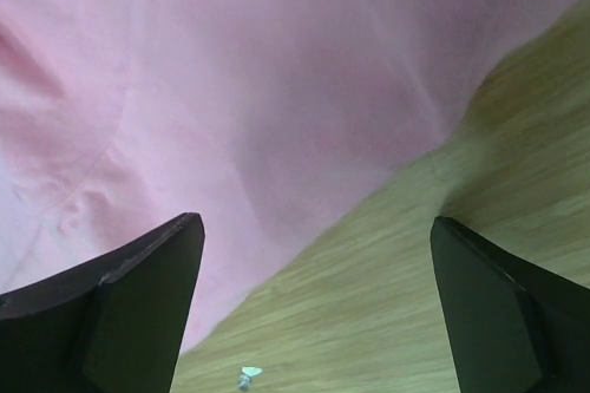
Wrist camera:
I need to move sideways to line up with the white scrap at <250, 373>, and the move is 3.7cm left.
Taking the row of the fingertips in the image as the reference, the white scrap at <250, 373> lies below it.
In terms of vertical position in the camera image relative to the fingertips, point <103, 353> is further down.
